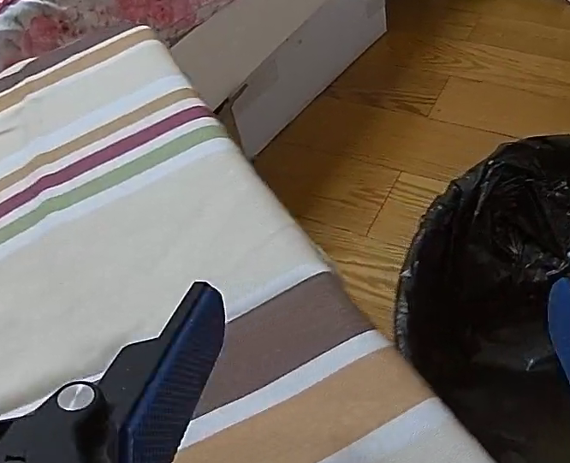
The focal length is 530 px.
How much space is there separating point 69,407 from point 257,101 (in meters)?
1.08

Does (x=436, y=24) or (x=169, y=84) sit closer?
(x=169, y=84)

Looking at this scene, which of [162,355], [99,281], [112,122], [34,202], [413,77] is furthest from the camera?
[413,77]

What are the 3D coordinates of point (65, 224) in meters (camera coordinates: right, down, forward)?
(-0.105, 0.000, 0.235)

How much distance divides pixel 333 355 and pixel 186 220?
89 millimetres

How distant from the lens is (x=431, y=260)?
0.945 feet

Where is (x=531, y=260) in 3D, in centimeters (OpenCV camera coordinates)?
(15.5, 2.2, 30.8)

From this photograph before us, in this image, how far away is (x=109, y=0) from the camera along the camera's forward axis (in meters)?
0.64

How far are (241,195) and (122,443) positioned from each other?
0.16m

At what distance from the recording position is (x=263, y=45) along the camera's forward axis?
99.7 cm

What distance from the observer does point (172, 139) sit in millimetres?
259

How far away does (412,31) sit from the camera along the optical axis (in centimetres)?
143.6

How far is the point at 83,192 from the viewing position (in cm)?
24.7

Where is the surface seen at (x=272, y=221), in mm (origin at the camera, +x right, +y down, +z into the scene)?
(-5, -4, 214)

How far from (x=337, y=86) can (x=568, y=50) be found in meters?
0.68

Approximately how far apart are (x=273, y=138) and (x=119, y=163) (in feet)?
3.24

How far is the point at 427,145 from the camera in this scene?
1.14 metres

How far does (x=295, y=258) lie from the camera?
201 millimetres

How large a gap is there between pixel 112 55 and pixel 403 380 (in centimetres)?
28.2

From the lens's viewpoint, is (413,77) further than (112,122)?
Yes

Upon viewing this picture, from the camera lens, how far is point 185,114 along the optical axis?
0.27 m

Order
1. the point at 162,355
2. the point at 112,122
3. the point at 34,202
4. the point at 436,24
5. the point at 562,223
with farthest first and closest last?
the point at 436,24 > the point at 562,223 > the point at 112,122 > the point at 34,202 > the point at 162,355

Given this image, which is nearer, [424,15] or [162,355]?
[162,355]
